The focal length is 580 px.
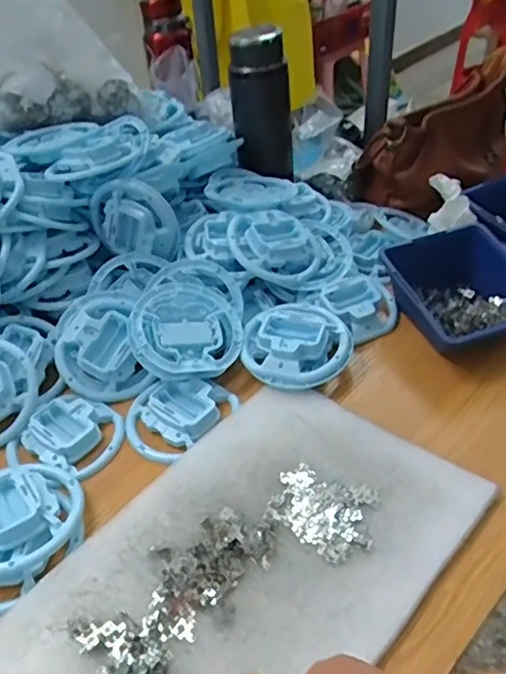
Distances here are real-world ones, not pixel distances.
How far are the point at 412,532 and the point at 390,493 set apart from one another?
0.04 meters

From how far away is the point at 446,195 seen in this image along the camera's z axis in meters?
0.68

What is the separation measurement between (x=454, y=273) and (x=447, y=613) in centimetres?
34.6

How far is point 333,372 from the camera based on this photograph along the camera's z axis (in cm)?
53.5

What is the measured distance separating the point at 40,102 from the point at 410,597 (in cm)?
66.1

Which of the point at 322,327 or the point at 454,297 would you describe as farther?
the point at 454,297

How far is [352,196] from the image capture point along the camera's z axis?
30.11 inches

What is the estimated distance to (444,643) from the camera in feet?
1.19

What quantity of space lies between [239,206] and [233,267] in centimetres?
7.2

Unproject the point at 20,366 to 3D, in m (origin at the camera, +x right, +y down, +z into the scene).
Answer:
(-0.220, 0.028, 0.547)

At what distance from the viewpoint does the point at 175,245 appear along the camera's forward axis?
63.1cm

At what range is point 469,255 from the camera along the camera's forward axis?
59.4 cm

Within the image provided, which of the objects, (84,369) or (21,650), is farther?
(84,369)

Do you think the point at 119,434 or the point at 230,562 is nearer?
the point at 230,562

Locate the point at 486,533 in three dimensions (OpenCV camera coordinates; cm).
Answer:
(16.9, 14.2, 42.1)

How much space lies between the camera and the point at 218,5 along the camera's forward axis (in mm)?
1835

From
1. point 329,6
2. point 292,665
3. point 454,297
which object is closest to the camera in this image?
point 292,665

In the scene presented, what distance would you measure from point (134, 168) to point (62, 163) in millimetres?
76

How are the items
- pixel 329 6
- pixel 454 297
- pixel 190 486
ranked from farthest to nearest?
pixel 329 6 > pixel 454 297 > pixel 190 486

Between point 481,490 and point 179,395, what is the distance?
26.6 cm

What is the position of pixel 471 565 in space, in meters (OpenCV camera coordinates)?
(0.152, 0.159, 0.403)

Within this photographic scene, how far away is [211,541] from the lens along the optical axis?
16.55 inches

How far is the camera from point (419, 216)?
2.333 feet
